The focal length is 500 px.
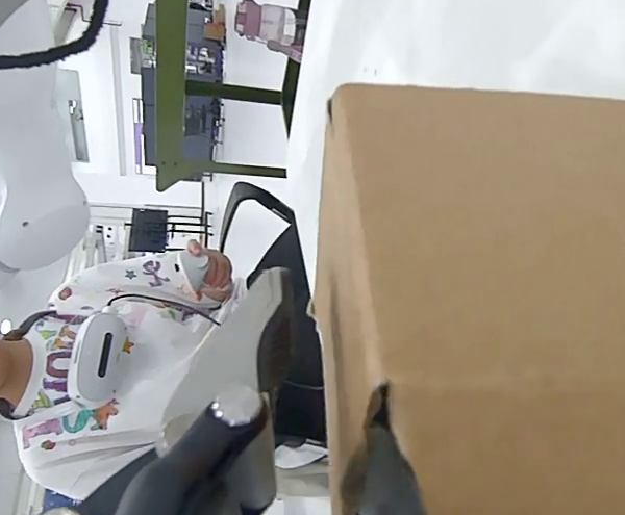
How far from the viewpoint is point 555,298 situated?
0.074 m

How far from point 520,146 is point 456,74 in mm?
143

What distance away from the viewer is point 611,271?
0.257 ft

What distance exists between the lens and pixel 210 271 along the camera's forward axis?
927 mm

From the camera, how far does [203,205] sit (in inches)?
211.19

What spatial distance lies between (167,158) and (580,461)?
41.65 inches

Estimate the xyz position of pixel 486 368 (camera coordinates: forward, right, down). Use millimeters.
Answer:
(66, 23, 15)

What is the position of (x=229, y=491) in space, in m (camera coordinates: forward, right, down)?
(0.079, -0.014, 0.037)

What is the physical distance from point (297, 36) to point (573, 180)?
1.028m

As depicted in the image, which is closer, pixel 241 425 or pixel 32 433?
pixel 241 425

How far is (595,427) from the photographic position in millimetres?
61

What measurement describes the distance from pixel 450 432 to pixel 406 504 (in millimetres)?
17

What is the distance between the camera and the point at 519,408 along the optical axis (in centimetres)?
6.2

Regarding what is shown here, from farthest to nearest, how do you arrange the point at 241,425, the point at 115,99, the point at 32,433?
1. the point at 115,99
2. the point at 32,433
3. the point at 241,425

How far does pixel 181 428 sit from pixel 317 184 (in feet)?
1.304

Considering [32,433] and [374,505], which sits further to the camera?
[32,433]

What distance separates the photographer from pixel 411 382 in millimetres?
65

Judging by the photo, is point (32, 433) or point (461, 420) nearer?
point (461, 420)

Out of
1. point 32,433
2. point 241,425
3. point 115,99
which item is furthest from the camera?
point 115,99

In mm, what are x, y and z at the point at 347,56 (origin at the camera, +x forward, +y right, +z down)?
(387, 25, -157)

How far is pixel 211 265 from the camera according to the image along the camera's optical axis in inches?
36.64

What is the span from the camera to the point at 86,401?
0.790m

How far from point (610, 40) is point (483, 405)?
0.134 m
